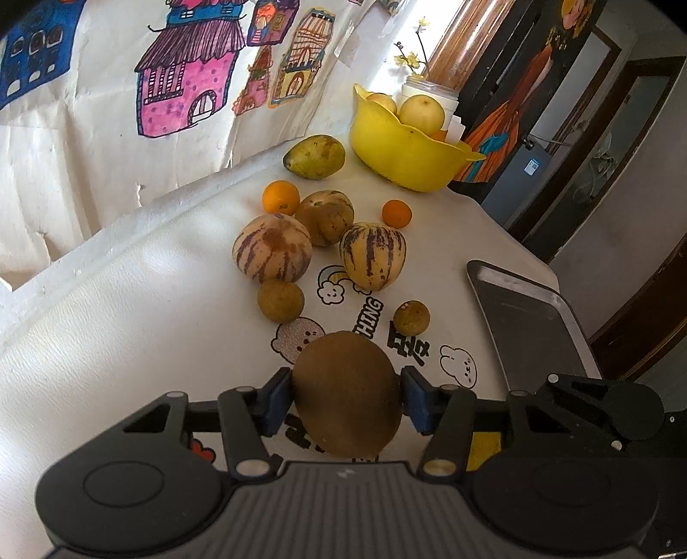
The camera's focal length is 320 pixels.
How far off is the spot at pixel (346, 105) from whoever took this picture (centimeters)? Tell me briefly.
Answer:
The camera is 41.7 centimeters from the spot at pixel (346, 105).
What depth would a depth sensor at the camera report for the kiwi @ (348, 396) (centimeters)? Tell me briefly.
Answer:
Close to 12.4 centimeters.
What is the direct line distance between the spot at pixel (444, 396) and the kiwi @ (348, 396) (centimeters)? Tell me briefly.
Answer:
I get 3.9 centimeters.
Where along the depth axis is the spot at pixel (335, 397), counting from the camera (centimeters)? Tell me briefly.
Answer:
The depth is 12.4 centimeters.
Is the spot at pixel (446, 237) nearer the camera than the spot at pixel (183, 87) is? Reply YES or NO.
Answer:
NO
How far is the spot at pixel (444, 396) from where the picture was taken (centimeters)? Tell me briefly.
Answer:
I'd estimate 10.3 centimeters.
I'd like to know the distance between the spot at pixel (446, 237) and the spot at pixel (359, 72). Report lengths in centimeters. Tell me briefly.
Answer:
Just about 27.4 centimeters.
